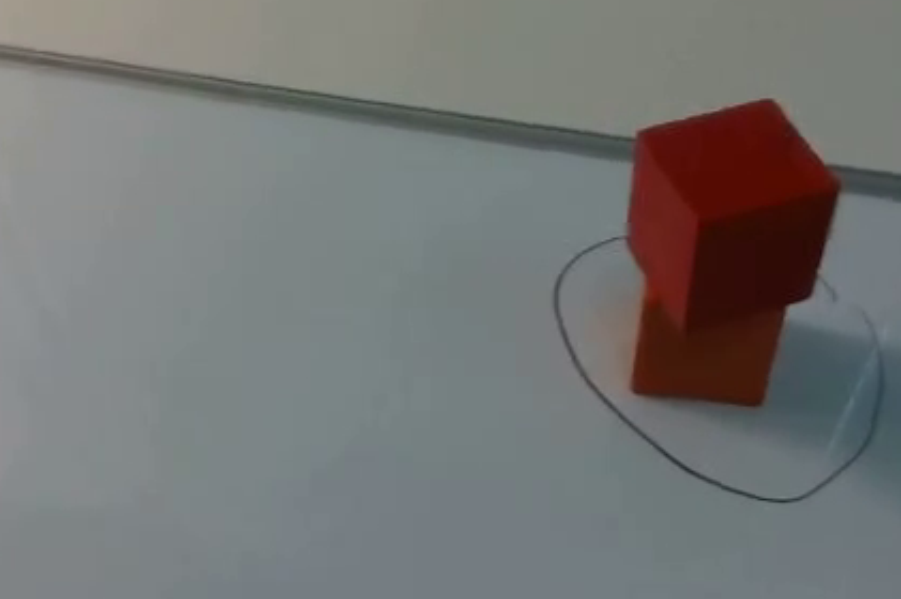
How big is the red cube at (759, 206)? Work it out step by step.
True size ≈ 7.4 cm
Edge pixels: (630, 239), (838, 187)
Size in pixels = √((838 − 630)² + (239 − 187)²) = 214 px
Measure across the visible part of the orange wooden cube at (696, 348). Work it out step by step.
True size ≈ 4.7 cm
Edge pixels: (638, 339), (771, 361)
Size in pixels = √((771 − 638)² + (361 − 339)²) = 135 px
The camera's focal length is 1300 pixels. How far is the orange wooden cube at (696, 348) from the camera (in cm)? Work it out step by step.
Distance from the camera = focal length × true size / size in pixels = 1300 × 4.7 / 135 = 45.3 cm
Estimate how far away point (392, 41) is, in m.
0.673
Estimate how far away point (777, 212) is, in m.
0.407
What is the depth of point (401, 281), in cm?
54.5
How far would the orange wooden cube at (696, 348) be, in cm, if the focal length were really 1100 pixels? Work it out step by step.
Distance from the camera = focal length × true size / size in pixels = 1100 × 4.7 / 135 = 38.3 cm
